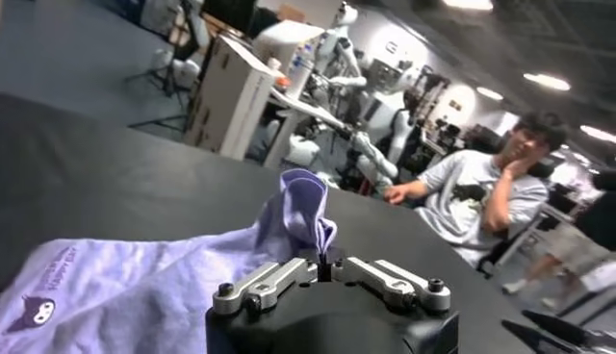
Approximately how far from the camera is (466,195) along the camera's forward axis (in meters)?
1.324

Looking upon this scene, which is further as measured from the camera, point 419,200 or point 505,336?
point 419,200

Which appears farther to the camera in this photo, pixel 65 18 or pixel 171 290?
pixel 65 18

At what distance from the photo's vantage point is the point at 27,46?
2583 millimetres

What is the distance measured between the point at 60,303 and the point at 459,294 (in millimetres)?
626

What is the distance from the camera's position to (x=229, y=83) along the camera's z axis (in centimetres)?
141.5

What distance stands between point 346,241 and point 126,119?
2328 millimetres

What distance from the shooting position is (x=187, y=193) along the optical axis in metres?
0.458

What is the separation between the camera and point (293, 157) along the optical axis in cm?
305.4

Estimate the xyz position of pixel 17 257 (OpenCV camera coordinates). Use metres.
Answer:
(-0.246, 0.067, 0.265)

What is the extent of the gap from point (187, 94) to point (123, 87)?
0.732 metres

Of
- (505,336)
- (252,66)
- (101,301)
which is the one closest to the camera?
(101,301)

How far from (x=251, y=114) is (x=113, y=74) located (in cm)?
240.0

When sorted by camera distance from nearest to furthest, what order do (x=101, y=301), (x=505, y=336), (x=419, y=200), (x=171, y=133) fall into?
1. (x=101, y=301)
2. (x=505, y=336)
3. (x=419, y=200)
4. (x=171, y=133)

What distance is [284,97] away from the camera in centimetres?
147.1

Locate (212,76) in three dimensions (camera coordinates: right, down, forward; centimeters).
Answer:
(-51.7, -54.4, 168.8)

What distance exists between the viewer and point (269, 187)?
607 millimetres

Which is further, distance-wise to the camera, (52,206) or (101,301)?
(52,206)

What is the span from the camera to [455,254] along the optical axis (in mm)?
796

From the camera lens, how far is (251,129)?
1.358 m

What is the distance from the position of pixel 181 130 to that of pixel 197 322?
8.363ft

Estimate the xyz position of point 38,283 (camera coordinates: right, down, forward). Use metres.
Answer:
(-0.216, 0.084, 0.249)

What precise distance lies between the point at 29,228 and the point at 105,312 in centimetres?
12.3
